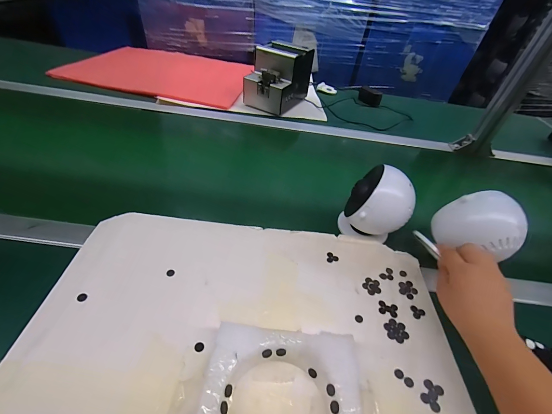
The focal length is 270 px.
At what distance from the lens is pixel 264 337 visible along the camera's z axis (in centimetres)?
28.2

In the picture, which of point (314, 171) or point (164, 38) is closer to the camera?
point (164, 38)

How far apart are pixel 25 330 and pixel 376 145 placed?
1.252m

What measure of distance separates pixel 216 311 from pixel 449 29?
1191 millimetres

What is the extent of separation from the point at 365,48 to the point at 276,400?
1130 mm

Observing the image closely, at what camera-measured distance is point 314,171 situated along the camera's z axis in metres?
1.337

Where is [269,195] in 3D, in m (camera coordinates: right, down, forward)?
(-0.037, -0.061, 1.433)

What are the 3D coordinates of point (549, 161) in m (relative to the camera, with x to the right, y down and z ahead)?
(0.793, -0.132, 0.775)

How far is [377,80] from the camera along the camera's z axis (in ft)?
3.518

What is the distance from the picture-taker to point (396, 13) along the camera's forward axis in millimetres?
925

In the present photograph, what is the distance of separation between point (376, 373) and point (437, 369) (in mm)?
78

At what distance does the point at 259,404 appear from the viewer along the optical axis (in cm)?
26.8

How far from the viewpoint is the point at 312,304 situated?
356 mm

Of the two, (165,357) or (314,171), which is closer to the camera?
(165,357)

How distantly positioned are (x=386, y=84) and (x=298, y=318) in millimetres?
1062

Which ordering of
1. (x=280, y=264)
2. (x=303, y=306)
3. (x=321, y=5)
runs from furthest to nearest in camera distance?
(x=321, y=5) > (x=280, y=264) > (x=303, y=306)

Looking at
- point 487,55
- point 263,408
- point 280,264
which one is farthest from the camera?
point 487,55

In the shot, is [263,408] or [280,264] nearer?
[263,408]

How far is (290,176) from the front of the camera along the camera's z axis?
136.9 centimetres

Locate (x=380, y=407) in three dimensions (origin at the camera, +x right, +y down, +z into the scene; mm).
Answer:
(109, 209, 278)

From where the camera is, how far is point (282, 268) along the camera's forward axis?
15.23 inches

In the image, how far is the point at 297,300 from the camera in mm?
358

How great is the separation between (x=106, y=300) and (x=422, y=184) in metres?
1.123
